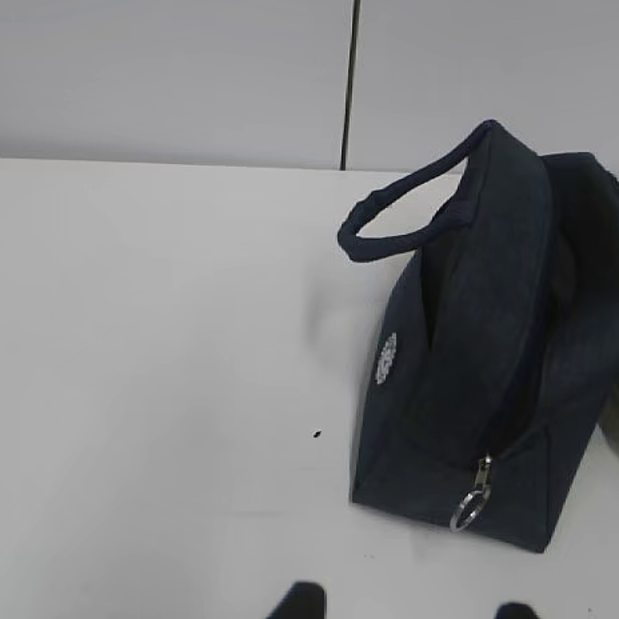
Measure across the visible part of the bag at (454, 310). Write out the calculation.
Actual size ≈ 19.9 cm
Opposite edges: (352, 211), (588, 439)
Size in the image = √((588 − 352)² + (439 − 211)²) = 328 px
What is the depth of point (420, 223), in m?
0.685
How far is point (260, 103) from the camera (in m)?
0.696
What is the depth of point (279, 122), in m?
0.713
